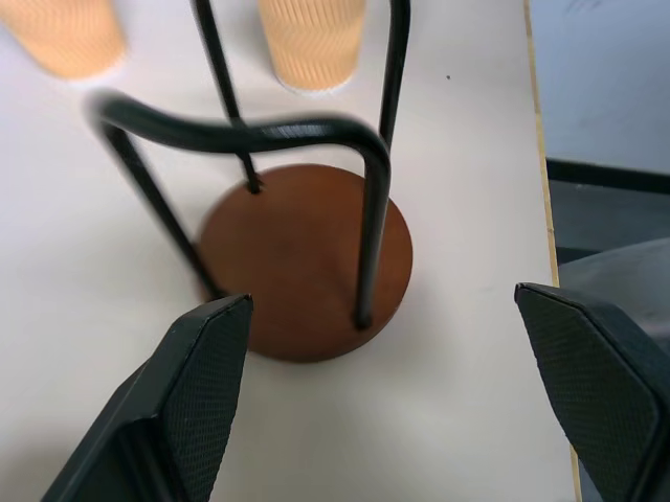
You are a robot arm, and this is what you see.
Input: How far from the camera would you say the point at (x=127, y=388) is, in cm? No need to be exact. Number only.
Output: 6
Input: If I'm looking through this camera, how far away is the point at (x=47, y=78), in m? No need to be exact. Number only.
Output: 0.25
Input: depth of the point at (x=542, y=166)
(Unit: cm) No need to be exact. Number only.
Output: 23
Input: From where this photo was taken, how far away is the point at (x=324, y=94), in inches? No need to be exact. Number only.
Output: 10
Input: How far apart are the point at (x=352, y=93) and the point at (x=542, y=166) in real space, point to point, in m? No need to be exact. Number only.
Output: 0.12
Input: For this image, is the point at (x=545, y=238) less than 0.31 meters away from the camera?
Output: Yes.
